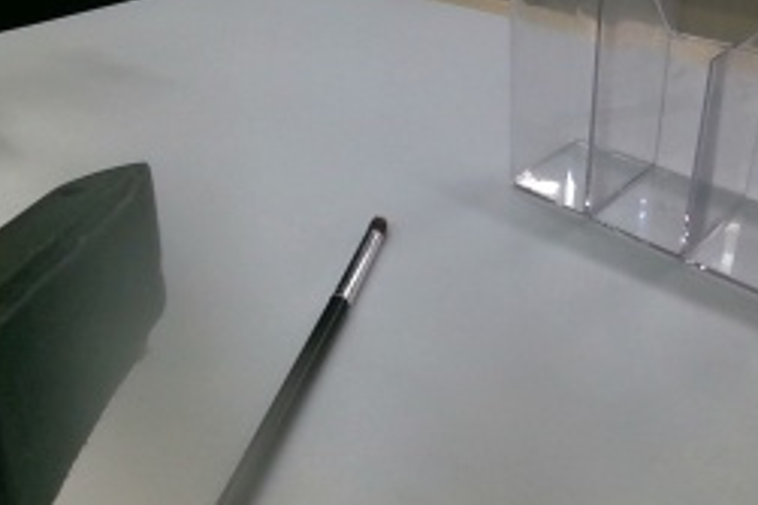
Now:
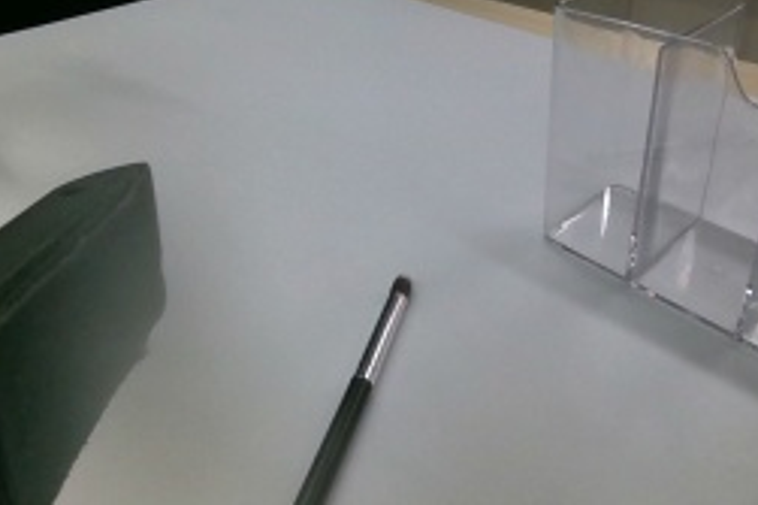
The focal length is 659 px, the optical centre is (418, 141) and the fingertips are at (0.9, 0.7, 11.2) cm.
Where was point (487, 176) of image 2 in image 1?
[460, 139]
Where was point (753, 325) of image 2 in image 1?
[693, 247]
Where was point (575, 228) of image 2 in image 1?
[538, 175]
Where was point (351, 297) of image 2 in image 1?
[331, 239]
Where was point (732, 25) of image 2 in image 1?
out of view
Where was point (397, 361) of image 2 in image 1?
[372, 287]
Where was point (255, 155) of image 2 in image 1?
[243, 126]
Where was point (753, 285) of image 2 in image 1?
[690, 212]
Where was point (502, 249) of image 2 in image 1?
[472, 196]
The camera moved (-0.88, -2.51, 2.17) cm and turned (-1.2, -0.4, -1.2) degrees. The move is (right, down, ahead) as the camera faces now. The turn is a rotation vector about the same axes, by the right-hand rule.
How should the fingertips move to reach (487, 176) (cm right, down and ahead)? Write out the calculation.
Same point in image 1: (460, 139)
Lens distortion: small
Without the rotation = (460, 139) rotated by (1.2, 0.4, 1.2) degrees = (465, 126)
Shift in y = 126 - 176 = -50 px
Pixels from centre = 126 - 141 = -15 px
Depth = (focal length * move down - pixels from centre * move ahead) / shift = (659 * (-2.51) - (-15) * 2.17) / (-50) = (-1654.09 - (-32.55)) / (-50) = -1621.54 / (-50) = 32.4 cm
Right of the camera = (x - centre x) * depth / focal length = (487 - 418) * 32.4 / 659 = 3.4 cm
Down from the camera = (y - centre y) * depth / focal length = (176 - 141) * 32.4 / 659 = 1.7 cm
From the fingertips = (right, down, depth) - fingertips = (3.4, 1.7, 32.4) - (0.9, 0.7, 11.2) = (2.5, 1.0, 21.2) cm
Between the fingers? no
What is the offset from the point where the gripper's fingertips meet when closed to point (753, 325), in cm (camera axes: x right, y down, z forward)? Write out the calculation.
Same point in image 1: (693, 247)
Lens distortion: small
Without the rotation = (693, 247) rotated by (1.2, 0.4, 1.2) degrees = (695, 239)
Shift in y = 239 - 325 = -86 px
Pixels from centre = 239 - 141 = 98 px
Depth = (focal length * move down - pixels from centre * move ahead) / shift = (659 * (-2.51) - 98 * 2.17) / (-86) = (-1654.09 - 212.66) / (-86) = -1866.75 / (-86) = 21.7 cm
Right of the camera = (x - centre x) * depth / focal length = (753 - 418) * 21.7 / 659 = 11.0 cm
Down from the camera = (y - centre y) * depth / focal length = (325 - 141) * 21.7 / 659 = 6.1 cm
From the fingertips = (right, down, depth) - fingertips = (11.0, 6.1, 21.7) - (0.9, 0.7, 11.2) = (10.1, 5.4, 10.5) cm
Between the fingers? no
